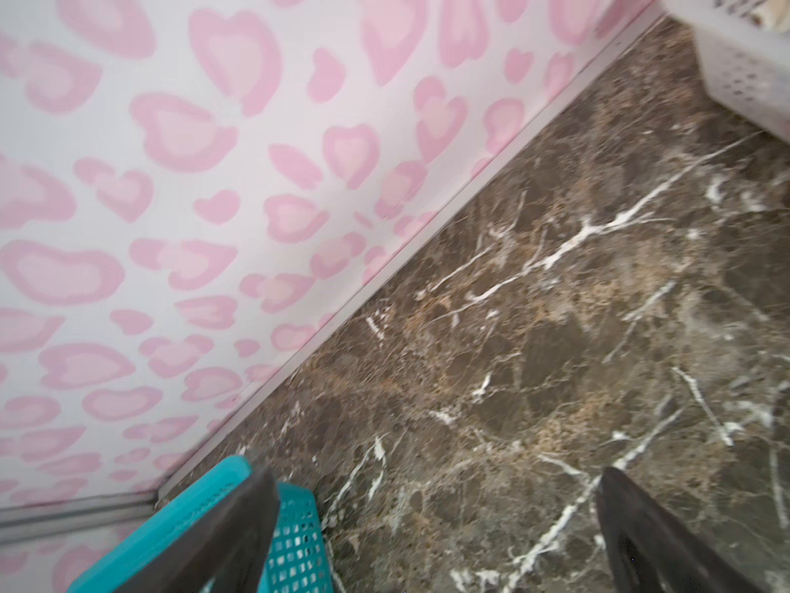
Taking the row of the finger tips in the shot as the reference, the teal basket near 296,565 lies below it.
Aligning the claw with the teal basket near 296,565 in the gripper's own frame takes 12.4 centimeters to the left and 25.5 centimeters down.
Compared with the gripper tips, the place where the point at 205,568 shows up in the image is lower.
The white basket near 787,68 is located 27.1 centimeters from the end effector's fingertips.
